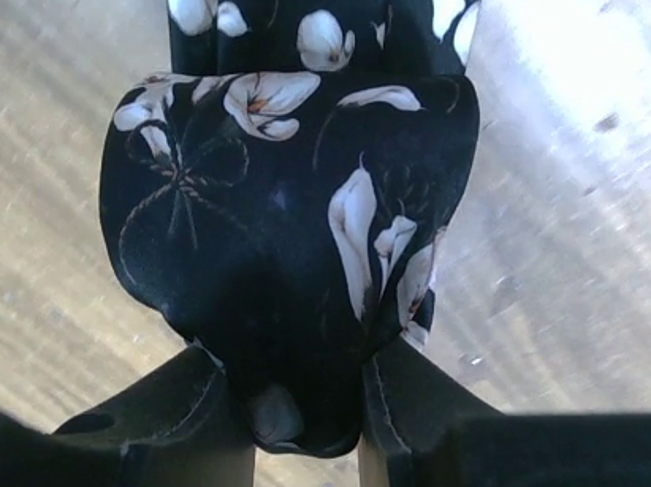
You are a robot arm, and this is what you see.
1. Please report the distance between the lens and the surface at (38, 151).
14.7 centimetres.
2. The surface at (327, 271) vs the surface at (247, 62): is the first one nearer the camera? True or false?
True.
3. The surface at (140, 361) — depth?
18.1 centimetres.
4. How far off is the surface at (632, 337) from whoever took this picture?
16.6 centimetres.
5. the depth at the surface at (442, 324)?
16.7 centimetres.
6. How far away does the surface at (569, 105) sit from the point where this was shot?
13.3 centimetres.
